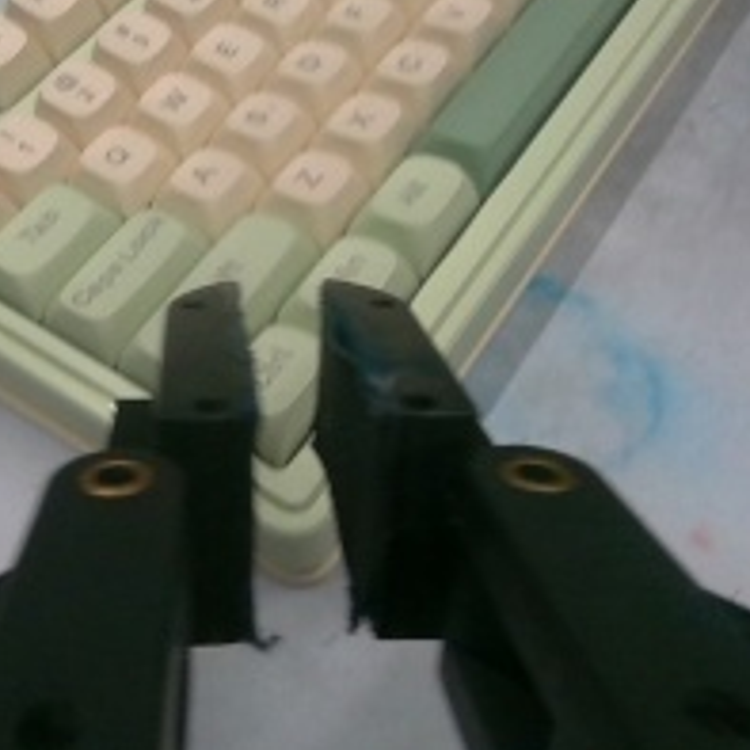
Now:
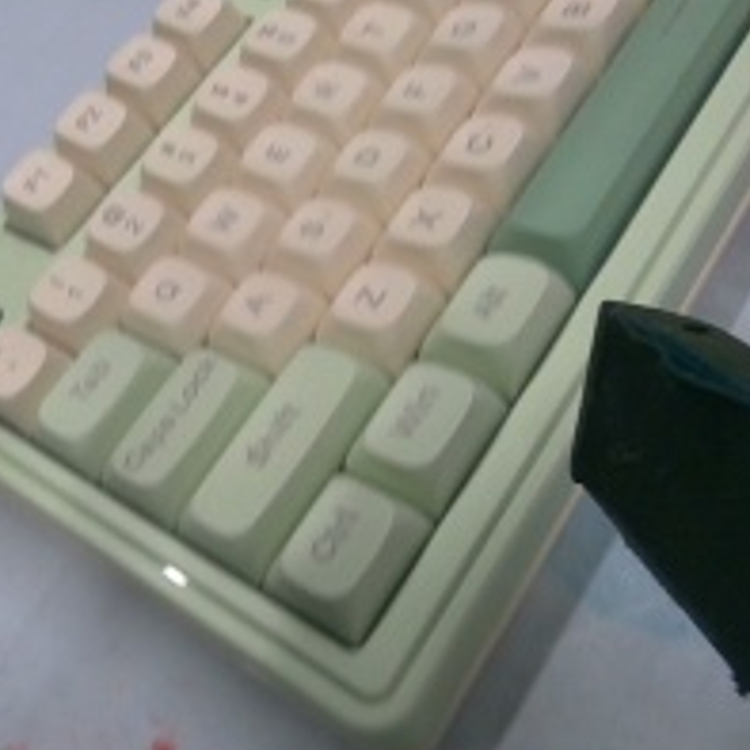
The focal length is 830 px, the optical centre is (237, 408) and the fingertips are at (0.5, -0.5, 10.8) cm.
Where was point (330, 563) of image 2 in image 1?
[266, 391]
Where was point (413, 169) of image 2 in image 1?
[349, 78]
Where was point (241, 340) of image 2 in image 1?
[189, 203]
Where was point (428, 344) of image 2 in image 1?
[357, 222]
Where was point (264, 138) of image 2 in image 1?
[215, 34]
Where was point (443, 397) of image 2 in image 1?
[369, 264]
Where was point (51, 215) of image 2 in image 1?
[1, 75]
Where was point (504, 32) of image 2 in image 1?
out of view
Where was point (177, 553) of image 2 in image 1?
[116, 384]
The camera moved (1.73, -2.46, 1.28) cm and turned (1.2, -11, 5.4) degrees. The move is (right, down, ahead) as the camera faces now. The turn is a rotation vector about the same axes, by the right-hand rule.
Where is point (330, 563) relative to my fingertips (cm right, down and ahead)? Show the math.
In image 1: (266, 391)
Lens distortion: small
With the camera's turn undone = (266, 391) rotated by (-1.2, 11, -5.4) degrees = (427, 398)
Parallax in y = 398 − 563 = -165 px
Pixels from centre = 398 − 408 = -10 px
Depth = (focal length × move down − pixels from centre × move ahead) / parallax = (830 × (-2.46) − (-10) × 1.28) / (-165) = (-2041.8 − (-12.8)) / (-165) = -2029 / (-165) = 12.3 cm
Right of the camera = (x − centre x) × depth / focal length = (330 − 237) × 12.3 / 830 = 1.4 cm
Down from the camera = (y − centre y) × depth / focal length = (563 − 408) × 12.3 / 830 = 2.3 cm
From the fingertips = (right, down, depth) − fingertips = (1.4, 2.3, 12.3) − (0.5, -0.5, 10.8) = (0.9, 2.8, 1.5) cm
Would the fingertips close on that exact spot? no
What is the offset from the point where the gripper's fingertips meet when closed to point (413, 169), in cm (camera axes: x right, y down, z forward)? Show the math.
In image 1: (349, 78)
Lens distortion: small
With the camera's turn undone = (349, 78) rotated by (-1.2, 11, -5.4) degrees = (483, 68)
Parallax in y = 68 − 169 = -101 px
Pixels from centre = 68 − 408 = -340 px
Depth = (focal length × move down − pixels from centre × move ahead) / parallax = (830 × (-2.46) − (-340) × 1.28) / (-101) = (-2041.8 − (-435.2)) / (-101) = -1606.6 / (-101) = 15.9 cm
Right of the camera = (x − centre x) × depth / focal length = (413 − 237) × 15.9 / 830 = 3.4 cm
Down from the camera = (y − centre y) × depth / focal length = (169 − 408) × 15.9 / 830 = -4.6 cm
From the fingertips = (right, down, depth) − fingertips = (3.4, -4.6, 15.9) − (0.5, -0.5, 10.8) = (2.9, -4.1, 5.1) cm
Would the fingertips close on that exact spot? no
